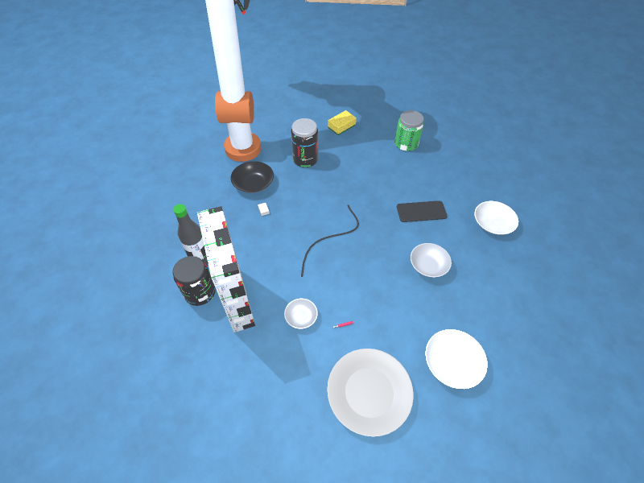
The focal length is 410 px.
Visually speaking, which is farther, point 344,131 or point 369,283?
point 344,131

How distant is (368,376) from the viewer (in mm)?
1003

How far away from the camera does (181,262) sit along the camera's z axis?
1046 mm

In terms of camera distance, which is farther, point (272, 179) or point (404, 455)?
point (272, 179)

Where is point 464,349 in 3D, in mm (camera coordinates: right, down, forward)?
(363, 275, 1042)

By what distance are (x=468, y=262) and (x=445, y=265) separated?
0.261 ft

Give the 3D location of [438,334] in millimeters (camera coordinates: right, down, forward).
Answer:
(296, 237, 1043)

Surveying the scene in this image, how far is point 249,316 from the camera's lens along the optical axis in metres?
1.029

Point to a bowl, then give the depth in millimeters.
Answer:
(431, 260), 1202 millimeters

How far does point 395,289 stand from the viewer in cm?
114.9

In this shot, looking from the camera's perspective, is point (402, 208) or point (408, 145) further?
point (408, 145)

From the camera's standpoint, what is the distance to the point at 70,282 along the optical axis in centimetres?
115.4

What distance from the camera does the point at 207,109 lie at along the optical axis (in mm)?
1613

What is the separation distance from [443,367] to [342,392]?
0.261 m

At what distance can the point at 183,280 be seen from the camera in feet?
3.333

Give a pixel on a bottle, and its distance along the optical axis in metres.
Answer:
[190, 234], 1.065 metres

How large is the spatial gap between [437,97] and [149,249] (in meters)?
1.245

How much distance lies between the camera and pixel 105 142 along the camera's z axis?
1.493 metres

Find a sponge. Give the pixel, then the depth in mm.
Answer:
(341,122), 1514 mm

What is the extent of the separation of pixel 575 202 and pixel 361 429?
1016 mm
